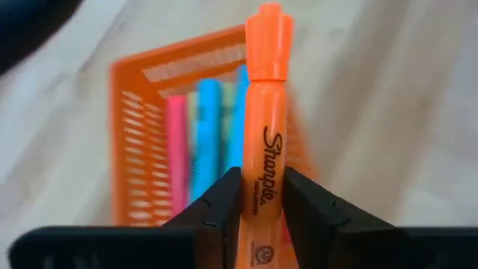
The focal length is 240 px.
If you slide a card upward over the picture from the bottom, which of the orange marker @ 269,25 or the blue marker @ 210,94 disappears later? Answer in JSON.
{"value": "the orange marker"}
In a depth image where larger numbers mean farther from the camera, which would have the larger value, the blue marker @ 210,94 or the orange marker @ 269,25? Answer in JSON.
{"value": "the blue marker"}
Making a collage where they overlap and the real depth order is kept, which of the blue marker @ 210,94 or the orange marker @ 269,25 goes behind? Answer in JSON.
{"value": "the blue marker"}
